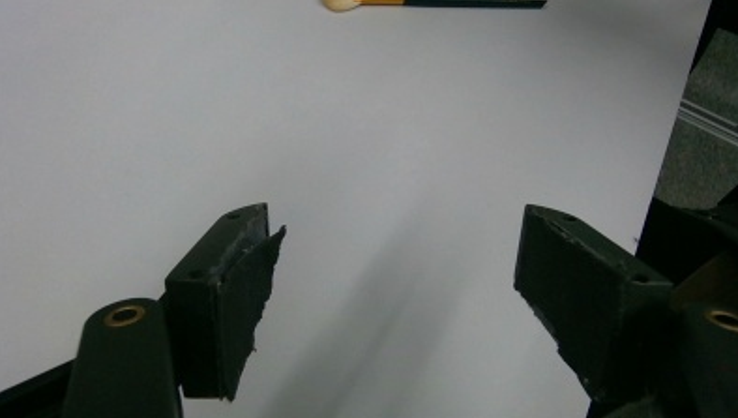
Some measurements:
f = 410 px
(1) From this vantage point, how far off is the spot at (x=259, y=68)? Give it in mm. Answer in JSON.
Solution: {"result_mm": 240}
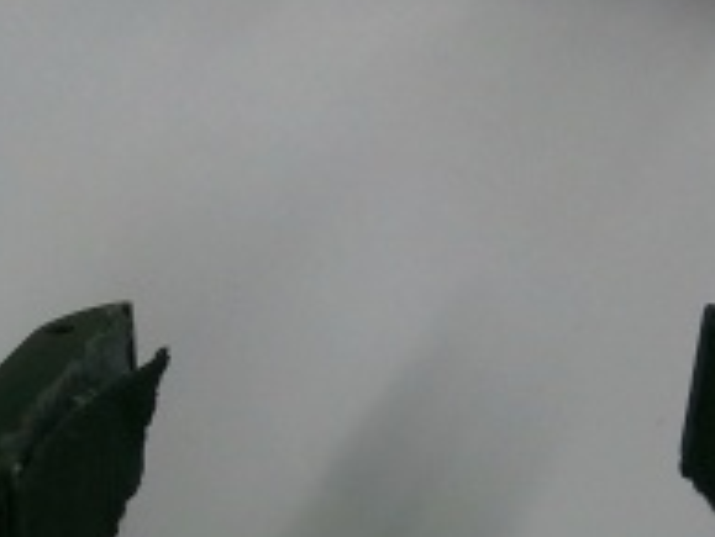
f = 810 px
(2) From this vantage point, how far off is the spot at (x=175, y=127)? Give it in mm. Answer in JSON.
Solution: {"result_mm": 232}
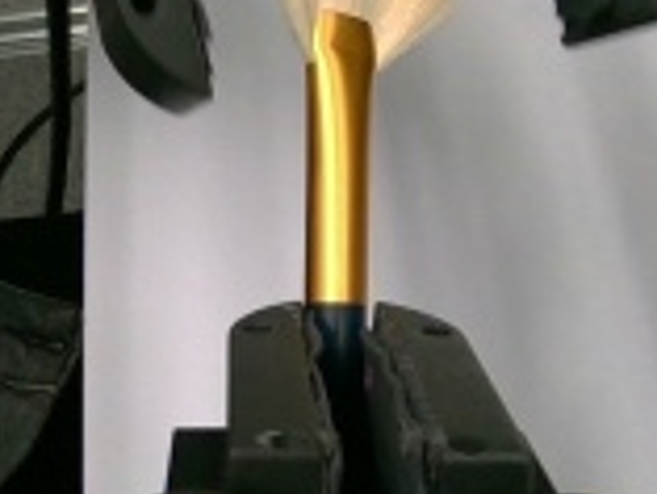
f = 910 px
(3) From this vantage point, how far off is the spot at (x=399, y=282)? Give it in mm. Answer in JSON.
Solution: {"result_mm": 251}
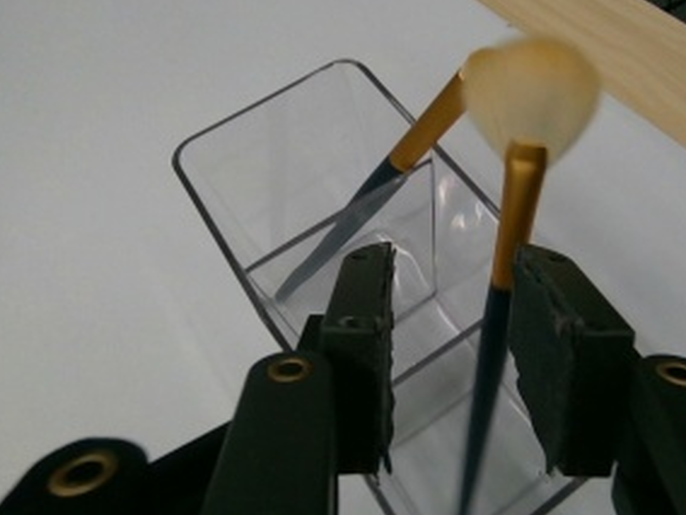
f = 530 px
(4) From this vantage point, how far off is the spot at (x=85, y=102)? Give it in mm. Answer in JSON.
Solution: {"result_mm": 317}
